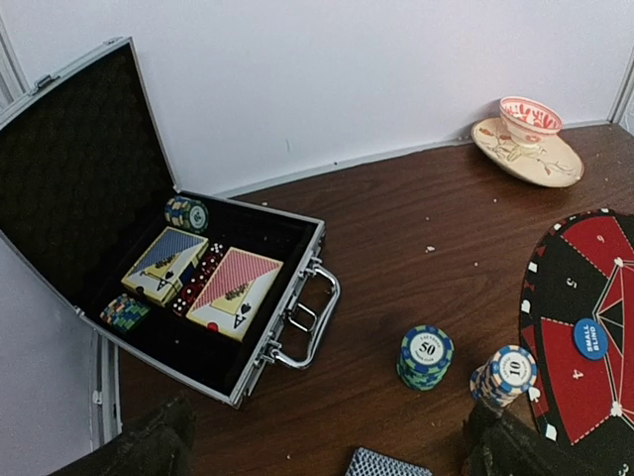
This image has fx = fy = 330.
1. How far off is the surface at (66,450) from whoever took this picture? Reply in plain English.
Somewhere near 19.9cm.
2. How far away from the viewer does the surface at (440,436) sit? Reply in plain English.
I'd say 23.4cm.
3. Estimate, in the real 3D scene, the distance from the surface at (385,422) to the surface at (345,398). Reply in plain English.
Roughly 4.1cm in a straight line.
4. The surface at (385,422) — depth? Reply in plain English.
Approximately 24.7cm.
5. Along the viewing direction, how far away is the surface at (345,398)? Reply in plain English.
26.3cm from the camera.
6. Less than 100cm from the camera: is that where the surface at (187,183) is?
yes
